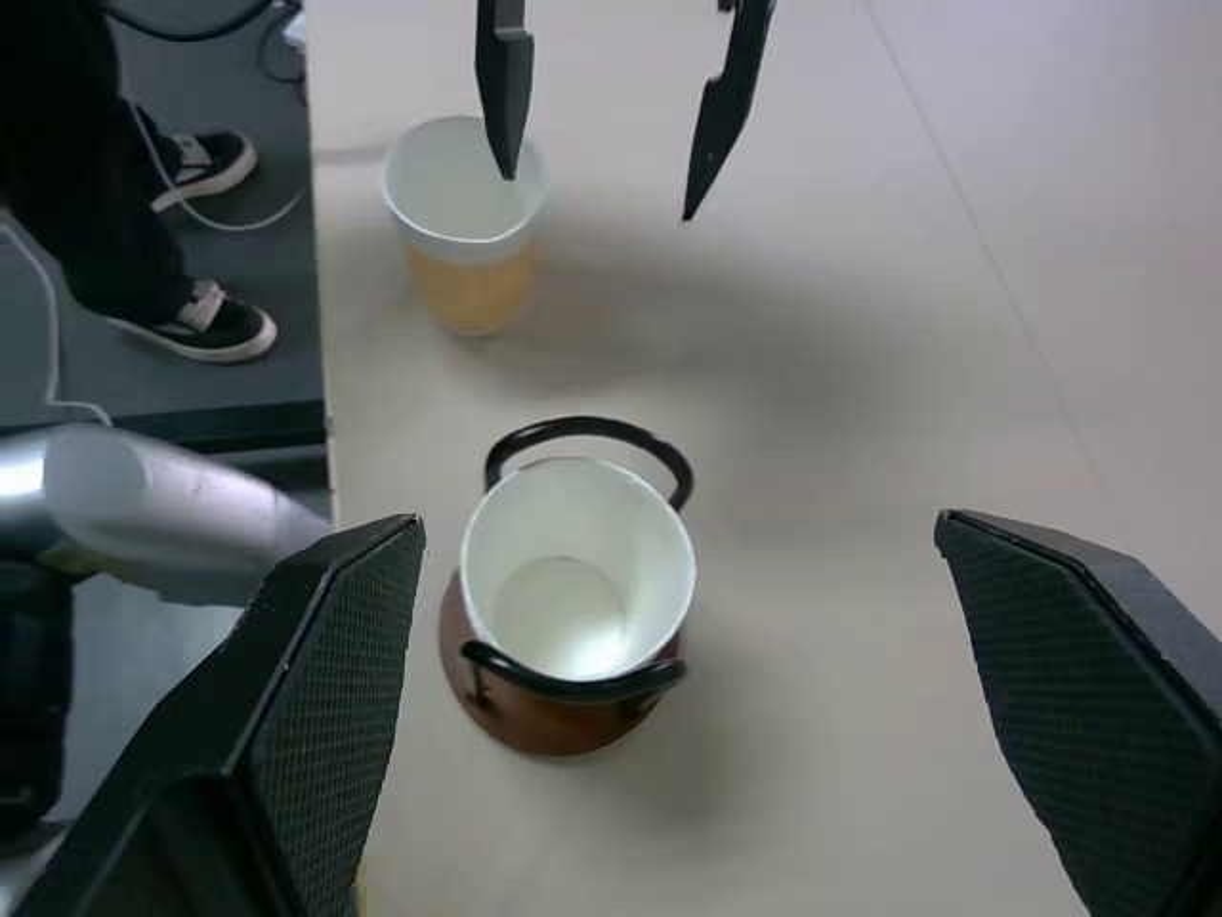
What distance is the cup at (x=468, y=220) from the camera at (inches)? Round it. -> From the viewpoint of this photo, the cup at (x=468, y=220) is 14 inches away.
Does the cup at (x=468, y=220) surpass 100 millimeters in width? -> nope
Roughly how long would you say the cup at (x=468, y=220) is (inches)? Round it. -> The span of the cup at (x=468, y=220) along its longest direction is 4 inches.
